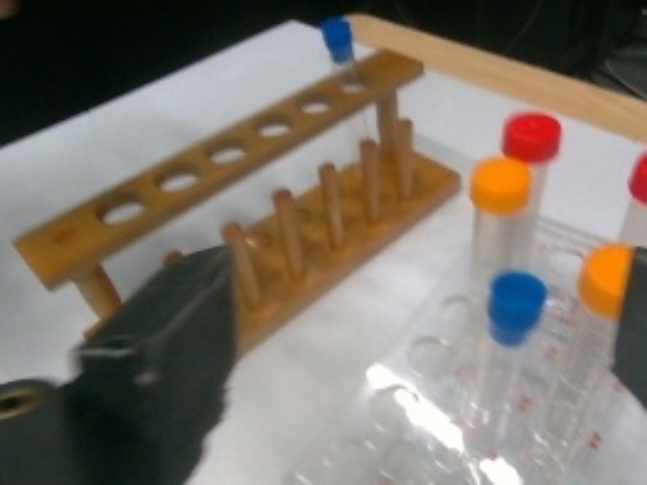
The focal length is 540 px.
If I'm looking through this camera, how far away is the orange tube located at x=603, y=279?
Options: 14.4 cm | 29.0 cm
14.4 cm
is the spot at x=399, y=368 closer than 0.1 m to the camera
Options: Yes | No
No
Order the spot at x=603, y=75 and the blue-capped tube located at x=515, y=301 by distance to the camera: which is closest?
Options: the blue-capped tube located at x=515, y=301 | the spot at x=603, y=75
the blue-capped tube located at x=515, y=301
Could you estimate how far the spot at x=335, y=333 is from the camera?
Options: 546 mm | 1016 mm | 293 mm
293 mm
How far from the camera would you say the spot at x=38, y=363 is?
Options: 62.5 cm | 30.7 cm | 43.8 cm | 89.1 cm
30.7 cm
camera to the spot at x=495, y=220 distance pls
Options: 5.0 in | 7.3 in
7.3 in
